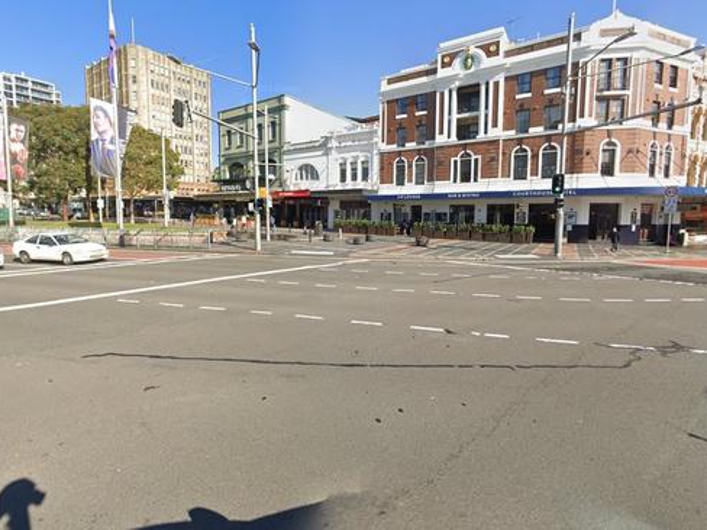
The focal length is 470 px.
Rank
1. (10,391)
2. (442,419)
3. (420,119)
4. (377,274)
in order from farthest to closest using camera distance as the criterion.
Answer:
(420,119) > (377,274) > (10,391) > (442,419)

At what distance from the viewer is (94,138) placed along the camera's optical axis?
2881 cm

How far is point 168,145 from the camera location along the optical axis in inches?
2007

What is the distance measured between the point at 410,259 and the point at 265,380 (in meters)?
17.0

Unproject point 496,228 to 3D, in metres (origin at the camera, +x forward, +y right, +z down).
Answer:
(32.55, 10.12, -2.61)

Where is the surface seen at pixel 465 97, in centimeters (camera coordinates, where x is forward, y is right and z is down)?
(3766, 917, -1359)

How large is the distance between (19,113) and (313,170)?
1034 inches

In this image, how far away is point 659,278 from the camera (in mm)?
14866

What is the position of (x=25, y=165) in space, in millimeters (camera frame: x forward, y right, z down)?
(33499, -21540, -6563)

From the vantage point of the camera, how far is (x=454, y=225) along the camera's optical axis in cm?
3508

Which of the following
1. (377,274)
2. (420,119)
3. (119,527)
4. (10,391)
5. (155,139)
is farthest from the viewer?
(155,139)

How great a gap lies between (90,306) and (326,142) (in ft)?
125

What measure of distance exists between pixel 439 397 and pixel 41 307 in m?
9.34

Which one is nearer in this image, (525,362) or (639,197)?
(525,362)

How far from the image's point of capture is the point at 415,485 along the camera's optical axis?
3283 millimetres

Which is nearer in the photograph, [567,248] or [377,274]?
[377,274]

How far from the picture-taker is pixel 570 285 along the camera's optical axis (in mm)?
13088

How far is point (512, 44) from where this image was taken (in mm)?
34353

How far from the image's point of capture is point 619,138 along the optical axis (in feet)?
96.1

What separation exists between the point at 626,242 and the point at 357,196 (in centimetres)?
2349

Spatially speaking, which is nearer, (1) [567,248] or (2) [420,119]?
(1) [567,248]

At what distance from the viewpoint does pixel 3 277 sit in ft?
53.7

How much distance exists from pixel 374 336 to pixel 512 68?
32783mm
